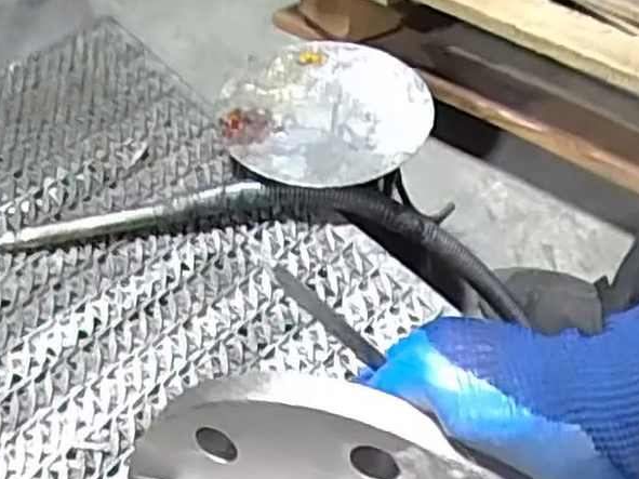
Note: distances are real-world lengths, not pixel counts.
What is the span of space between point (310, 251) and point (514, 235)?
1.123ft

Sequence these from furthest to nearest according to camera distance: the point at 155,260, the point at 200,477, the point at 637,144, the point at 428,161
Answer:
the point at 428,161 → the point at 637,144 → the point at 155,260 → the point at 200,477

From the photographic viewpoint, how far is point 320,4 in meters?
0.88

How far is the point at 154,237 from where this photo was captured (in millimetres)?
616

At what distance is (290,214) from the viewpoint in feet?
2.06

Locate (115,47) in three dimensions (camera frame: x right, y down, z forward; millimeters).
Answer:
(-182, -172, 743)

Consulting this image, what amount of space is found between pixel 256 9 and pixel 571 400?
0.94 meters

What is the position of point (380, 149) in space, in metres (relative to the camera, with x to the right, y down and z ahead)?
(0.046, -0.067, 0.614)

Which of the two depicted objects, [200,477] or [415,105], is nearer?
[200,477]

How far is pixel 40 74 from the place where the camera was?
28.65 inches

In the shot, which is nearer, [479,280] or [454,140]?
[479,280]

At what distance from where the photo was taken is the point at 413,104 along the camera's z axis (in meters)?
0.65

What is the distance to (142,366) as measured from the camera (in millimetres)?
553

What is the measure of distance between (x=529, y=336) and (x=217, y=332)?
0.32 metres

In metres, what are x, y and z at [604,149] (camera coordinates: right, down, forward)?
(0.284, -0.089, 0.804)

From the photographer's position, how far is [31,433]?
527 mm

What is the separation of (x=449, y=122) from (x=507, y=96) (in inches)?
3.12

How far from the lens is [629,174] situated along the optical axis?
79.0 cm

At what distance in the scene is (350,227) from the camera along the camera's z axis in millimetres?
611

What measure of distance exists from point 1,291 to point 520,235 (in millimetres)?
522

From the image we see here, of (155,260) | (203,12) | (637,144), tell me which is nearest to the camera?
(155,260)

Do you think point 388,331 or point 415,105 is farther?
point 415,105

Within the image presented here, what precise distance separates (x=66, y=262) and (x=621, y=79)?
49.2 centimetres
